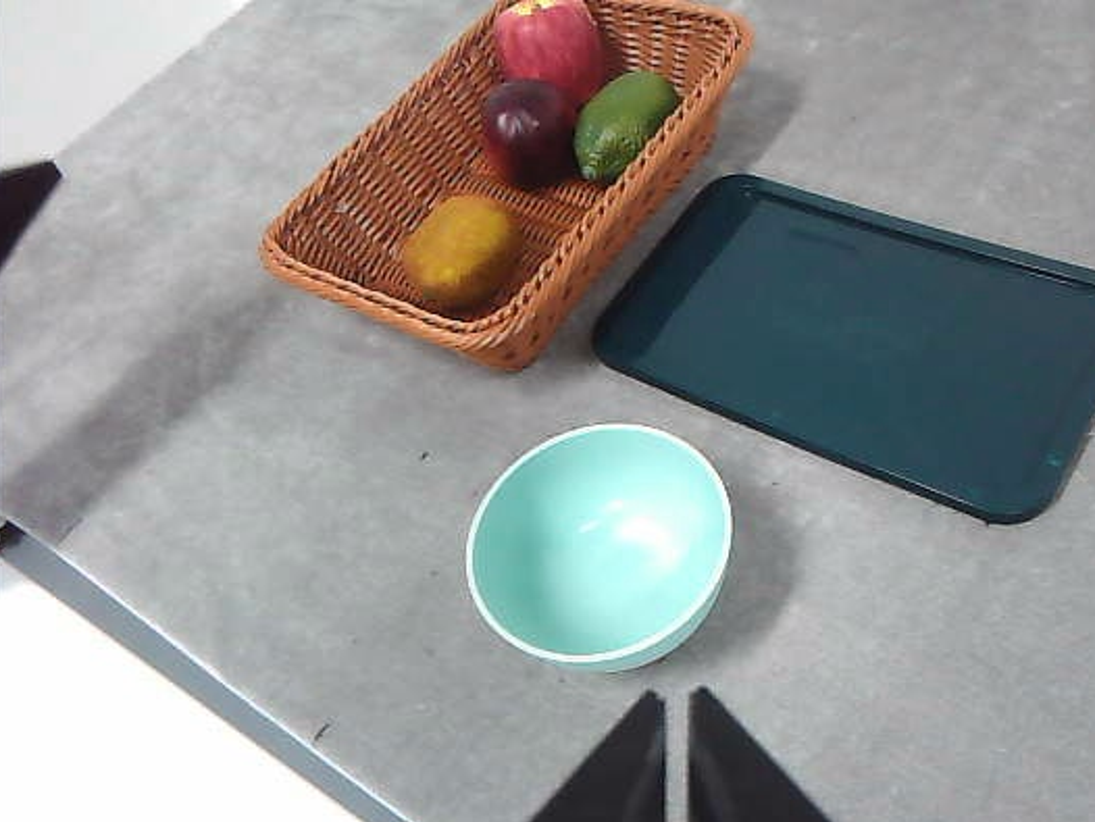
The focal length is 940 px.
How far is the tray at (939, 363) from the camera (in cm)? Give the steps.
Real size ≈ 26.5 cm
Edges: (660, 244), (1094, 415)
Size in pixels = √((1094 - 660)² + (415 - 244)²) = 466 px
Distance = focal length · real size / size in pixels = 940 · 26.5 / 466 = 53.5 cm
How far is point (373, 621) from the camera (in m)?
0.470
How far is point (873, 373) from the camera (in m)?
0.493
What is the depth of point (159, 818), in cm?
43.4
